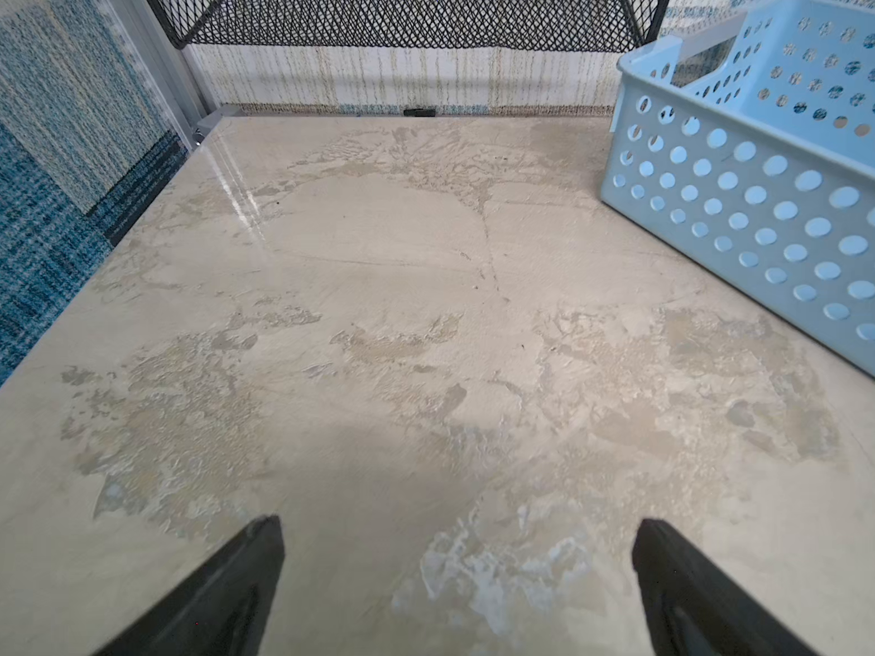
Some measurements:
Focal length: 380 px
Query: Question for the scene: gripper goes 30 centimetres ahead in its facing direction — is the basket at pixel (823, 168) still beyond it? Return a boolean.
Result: false
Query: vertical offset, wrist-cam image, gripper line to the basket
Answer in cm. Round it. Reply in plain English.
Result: The vertical component of the basket's offset from the gripper axis, in the wrist image, is 7 centimetres up.
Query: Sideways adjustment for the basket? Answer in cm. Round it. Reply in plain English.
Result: The arm's lateral step to align the jaws with the basket is 16 centimetres right.
